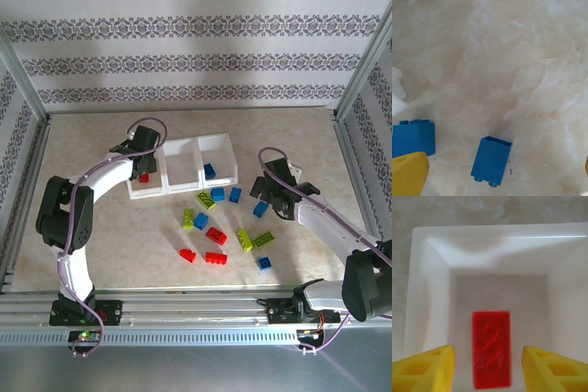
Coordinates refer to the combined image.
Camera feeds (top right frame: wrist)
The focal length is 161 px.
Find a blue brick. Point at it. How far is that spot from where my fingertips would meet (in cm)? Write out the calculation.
Where the fingertips would meet: at (507, 160), depth ≈ 9.3 cm
Blue brick: at (491, 160), depth ≈ 16.0 cm
Forward = object depth − fingertip depth = 16.0 − 9.3 = 6.7 cm
Right of the fingertips ≈ -1.6 cm
Down from the fingertips ≈ 2.5 cm
Distance = √(forward² + right² + down²) = √(6.7² + (-1.6)² + 2.5²) = 7.3 cm
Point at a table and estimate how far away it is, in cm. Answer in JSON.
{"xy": [559, 81], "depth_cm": 19.3}
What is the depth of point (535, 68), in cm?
19.9
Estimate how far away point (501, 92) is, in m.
0.200
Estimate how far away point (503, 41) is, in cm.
20.8
